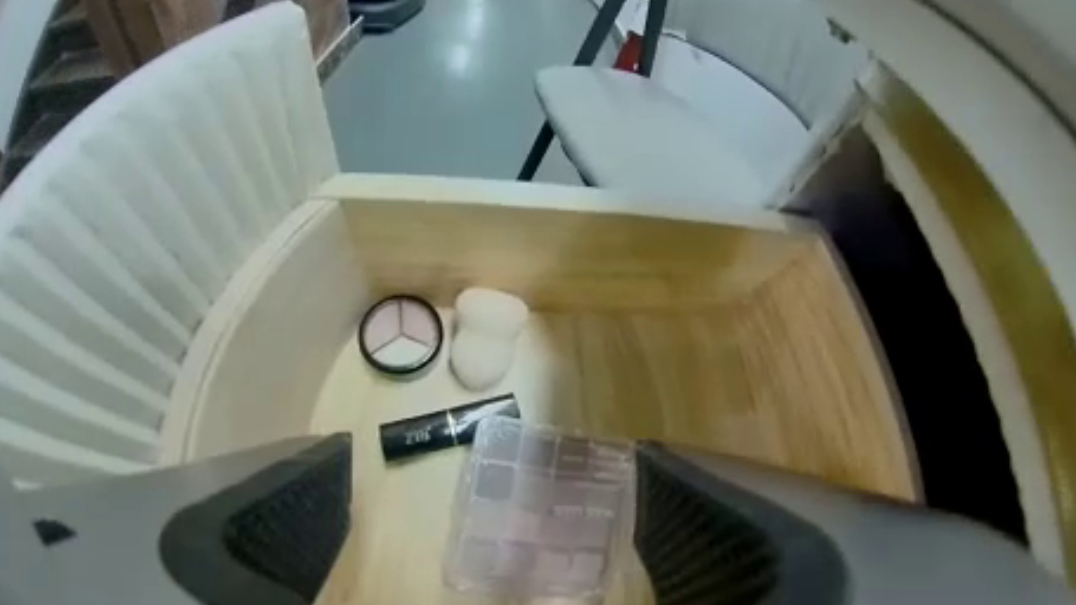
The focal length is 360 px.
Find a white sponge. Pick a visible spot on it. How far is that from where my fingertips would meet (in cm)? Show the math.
Where the fingertips would meet: at (471, 434), depth ≈ 10.7 cm
White sponge: at (488, 334), depth ≈ 19.1 cm
Forward = object depth - fingertip depth = 19.1 - 10.7 = 8.4 cm
Right of the fingertips ≈ 0.4 cm
Down from the fingertips ≈ -1.6 cm
Straight-line distance = √(forward² + right² + down²) = √(8.4² + 0.4² + (-1.6)²) = 8.6 cm
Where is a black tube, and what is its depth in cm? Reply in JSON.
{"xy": [450, 428], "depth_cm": 18.2}
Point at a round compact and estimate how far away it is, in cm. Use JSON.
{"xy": [403, 334], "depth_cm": 20.6}
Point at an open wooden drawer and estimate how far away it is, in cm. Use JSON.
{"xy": [556, 232], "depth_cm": 16.8}
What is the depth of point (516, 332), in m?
0.196
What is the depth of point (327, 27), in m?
1.162
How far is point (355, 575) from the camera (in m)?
0.144
